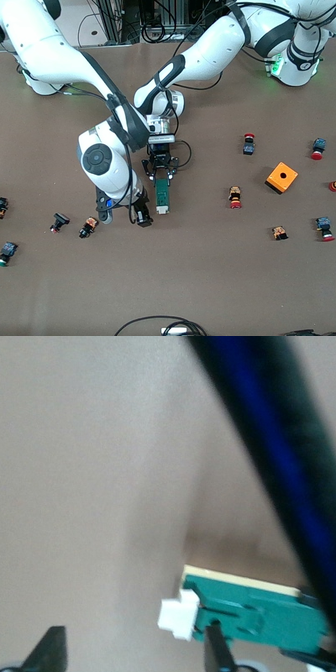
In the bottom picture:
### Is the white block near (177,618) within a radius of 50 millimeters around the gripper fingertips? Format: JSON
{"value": false}

